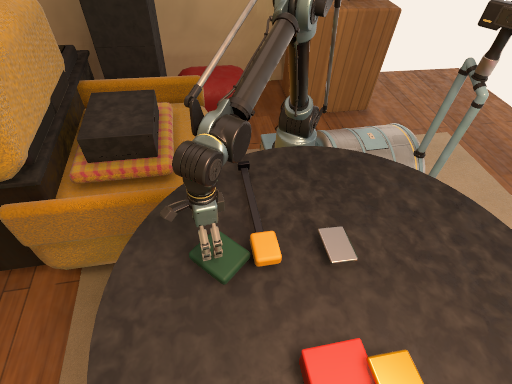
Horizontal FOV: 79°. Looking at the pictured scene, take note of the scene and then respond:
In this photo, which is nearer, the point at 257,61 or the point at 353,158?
the point at 257,61

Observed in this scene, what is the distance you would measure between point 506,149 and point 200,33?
9.086 feet

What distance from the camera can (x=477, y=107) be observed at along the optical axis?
106.8cm

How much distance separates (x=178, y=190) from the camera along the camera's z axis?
0.99 metres

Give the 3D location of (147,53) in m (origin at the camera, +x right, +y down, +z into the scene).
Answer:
(-0.691, -0.882, 1.968)

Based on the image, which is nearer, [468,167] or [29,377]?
[29,377]

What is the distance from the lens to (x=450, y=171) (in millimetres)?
2317

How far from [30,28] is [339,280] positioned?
1.61 metres

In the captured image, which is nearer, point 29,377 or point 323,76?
point 29,377

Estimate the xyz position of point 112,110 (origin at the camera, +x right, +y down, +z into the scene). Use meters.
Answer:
(-0.699, -0.397, 1.505)

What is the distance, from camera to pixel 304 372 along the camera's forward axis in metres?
0.62

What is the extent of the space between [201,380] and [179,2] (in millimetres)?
2736

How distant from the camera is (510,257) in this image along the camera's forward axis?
87.6 cm

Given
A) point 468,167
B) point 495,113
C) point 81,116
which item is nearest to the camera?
point 81,116

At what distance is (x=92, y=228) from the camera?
1.29 meters

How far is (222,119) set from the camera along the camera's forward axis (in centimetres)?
64.2

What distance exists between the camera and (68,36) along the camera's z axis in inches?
99.67

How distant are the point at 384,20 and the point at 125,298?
2508 mm

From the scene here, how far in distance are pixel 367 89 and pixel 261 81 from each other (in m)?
2.30

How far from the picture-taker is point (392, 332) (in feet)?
2.35

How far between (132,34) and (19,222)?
128.3 cm

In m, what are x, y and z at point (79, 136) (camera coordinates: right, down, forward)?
(-0.775, -0.244, 1.358)

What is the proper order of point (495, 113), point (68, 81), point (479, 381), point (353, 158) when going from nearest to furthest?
point (479, 381) < point (353, 158) < point (68, 81) < point (495, 113)
